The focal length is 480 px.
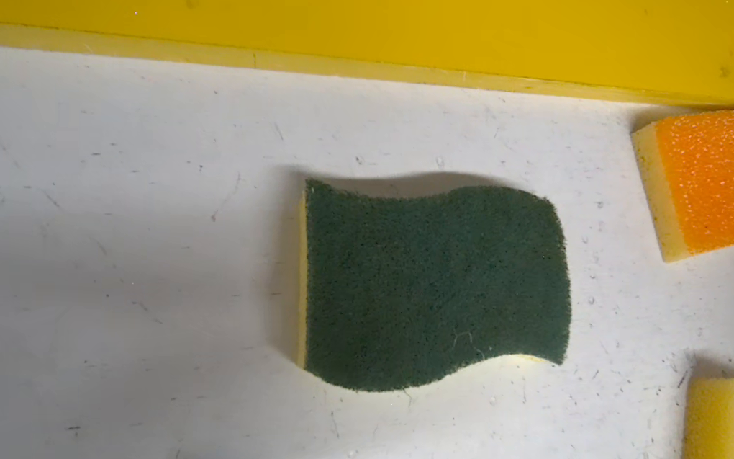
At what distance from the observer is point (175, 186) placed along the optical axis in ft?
0.611

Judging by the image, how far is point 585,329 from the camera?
0.744ft

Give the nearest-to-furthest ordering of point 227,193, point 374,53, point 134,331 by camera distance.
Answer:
1. point 134,331
2. point 227,193
3. point 374,53

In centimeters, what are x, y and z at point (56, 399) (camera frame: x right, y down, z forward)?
(-9.9, 5.2, 15.7)

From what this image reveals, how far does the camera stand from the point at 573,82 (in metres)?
0.248

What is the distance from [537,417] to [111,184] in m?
0.193

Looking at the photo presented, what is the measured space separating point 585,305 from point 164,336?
0.616 ft

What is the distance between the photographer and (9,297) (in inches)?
6.35

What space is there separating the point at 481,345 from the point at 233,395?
0.094 meters

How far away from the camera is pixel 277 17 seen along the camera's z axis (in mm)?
205

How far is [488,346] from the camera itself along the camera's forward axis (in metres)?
0.183

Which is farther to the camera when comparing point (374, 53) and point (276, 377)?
point (374, 53)

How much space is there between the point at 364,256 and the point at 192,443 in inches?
3.35

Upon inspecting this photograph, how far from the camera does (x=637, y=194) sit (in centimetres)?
25.8

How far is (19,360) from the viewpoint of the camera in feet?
0.515

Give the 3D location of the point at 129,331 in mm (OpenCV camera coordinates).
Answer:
(-80, 33, 169)

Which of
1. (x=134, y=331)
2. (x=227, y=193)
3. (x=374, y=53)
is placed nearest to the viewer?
(x=134, y=331)

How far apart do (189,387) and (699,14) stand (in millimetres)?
333

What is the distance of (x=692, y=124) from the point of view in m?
0.254

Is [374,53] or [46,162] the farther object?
[374,53]

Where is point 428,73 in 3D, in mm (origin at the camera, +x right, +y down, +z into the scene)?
(28, -64, 226)

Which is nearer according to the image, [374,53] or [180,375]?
[180,375]

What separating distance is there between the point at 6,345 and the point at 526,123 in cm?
22.9
